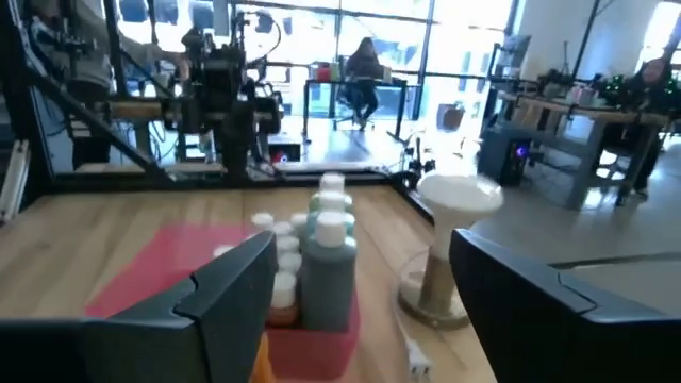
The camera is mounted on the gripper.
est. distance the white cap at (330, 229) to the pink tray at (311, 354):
0.122 m
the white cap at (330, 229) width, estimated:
0.025 m
